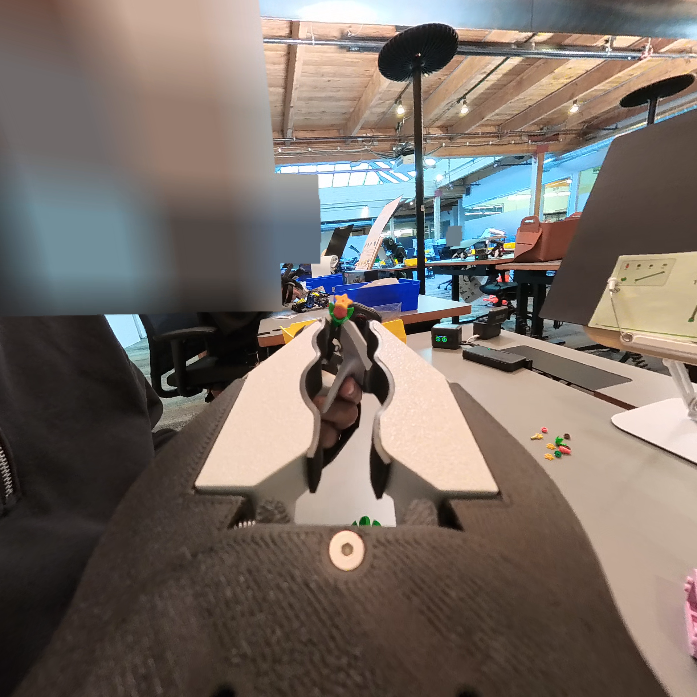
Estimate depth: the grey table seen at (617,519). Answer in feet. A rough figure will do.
Approximately 1 ft
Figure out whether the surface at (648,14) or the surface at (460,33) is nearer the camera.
The surface at (648,14)
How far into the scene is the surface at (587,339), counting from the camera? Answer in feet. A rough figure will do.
Approximately 9 ft
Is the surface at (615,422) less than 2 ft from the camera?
Yes
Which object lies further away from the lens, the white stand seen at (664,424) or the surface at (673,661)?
The white stand seen at (664,424)
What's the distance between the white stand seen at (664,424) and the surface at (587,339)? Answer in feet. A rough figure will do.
Approximately 9 ft
